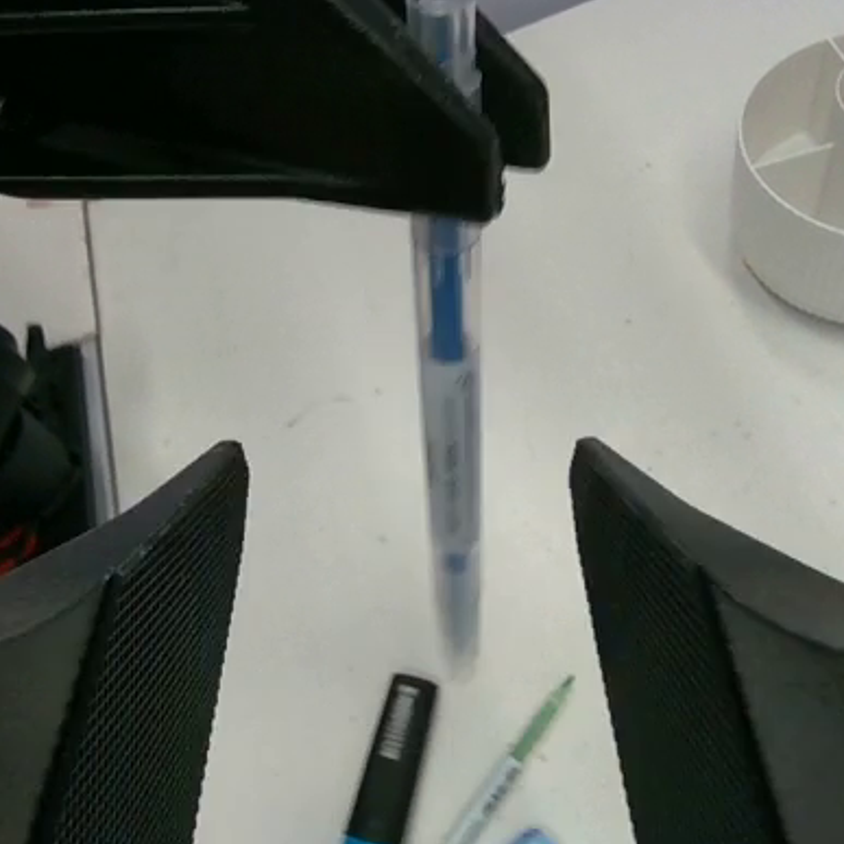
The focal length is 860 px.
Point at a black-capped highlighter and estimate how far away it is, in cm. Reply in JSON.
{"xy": [389, 738], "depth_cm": 39.7}
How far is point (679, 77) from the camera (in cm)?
60.3
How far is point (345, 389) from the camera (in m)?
0.53
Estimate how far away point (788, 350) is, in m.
0.47
